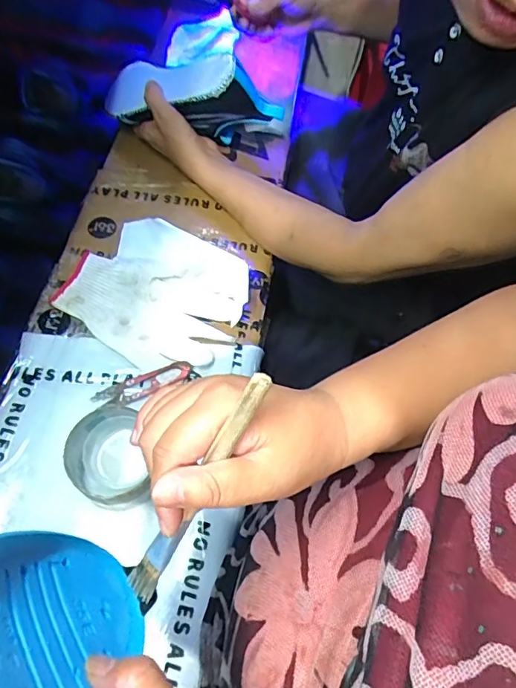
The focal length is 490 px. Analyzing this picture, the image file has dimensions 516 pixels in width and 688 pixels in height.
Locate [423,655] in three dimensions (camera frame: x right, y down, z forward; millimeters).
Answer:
(61, 115, 182)

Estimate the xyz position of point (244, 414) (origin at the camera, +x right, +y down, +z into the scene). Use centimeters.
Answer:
(-0.7, 3.4, 23.7)

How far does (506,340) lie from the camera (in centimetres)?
32.5

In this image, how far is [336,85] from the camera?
1.257 m

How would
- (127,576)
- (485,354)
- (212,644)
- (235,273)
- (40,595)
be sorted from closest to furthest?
(40,595)
(127,576)
(485,354)
(212,644)
(235,273)

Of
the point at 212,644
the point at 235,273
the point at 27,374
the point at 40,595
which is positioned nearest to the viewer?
the point at 40,595

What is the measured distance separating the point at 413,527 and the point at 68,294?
44.4 cm

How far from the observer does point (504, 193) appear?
0.377m

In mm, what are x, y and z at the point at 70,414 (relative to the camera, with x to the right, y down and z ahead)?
(-188, 71, 494)

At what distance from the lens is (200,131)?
0.652 meters

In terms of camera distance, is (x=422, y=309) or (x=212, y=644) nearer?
(x=212, y=644)

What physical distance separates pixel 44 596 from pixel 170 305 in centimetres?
35.6

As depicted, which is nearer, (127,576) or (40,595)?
(40,595)

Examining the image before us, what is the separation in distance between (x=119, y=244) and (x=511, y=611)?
542 millimetres

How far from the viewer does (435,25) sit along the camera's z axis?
1.470 ft

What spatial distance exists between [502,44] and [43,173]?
0.565 m

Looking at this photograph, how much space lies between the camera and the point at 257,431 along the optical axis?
0.254 meters

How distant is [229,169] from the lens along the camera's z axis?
0.612m

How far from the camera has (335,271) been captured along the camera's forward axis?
0.557 metres

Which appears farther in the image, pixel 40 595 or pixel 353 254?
pixel 353 254

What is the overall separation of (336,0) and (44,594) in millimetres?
711

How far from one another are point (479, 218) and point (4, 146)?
2.059ft

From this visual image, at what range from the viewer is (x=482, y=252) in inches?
17.71
